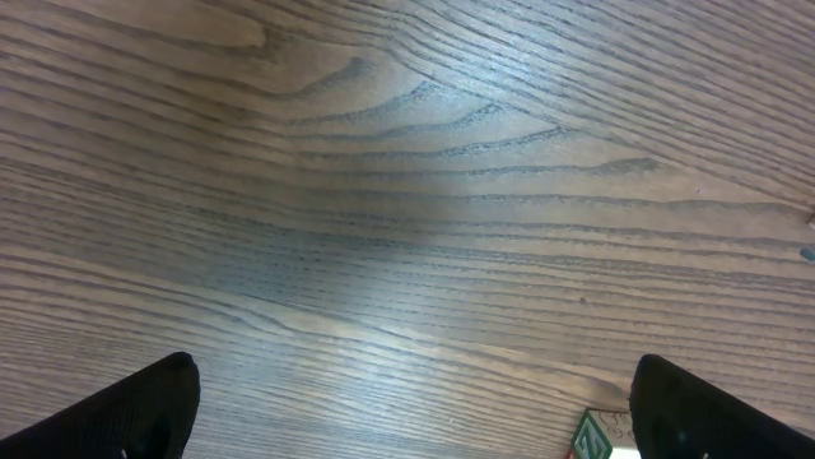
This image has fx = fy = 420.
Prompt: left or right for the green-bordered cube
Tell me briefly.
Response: Confirmed: right.

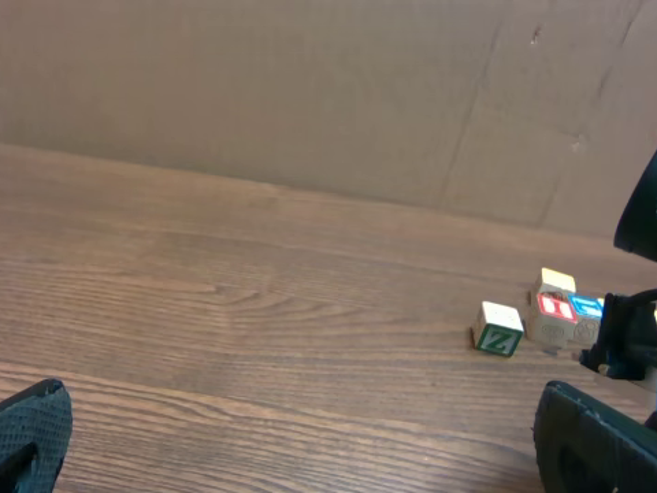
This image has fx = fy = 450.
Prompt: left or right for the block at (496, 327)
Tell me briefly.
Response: Confirmed: right.

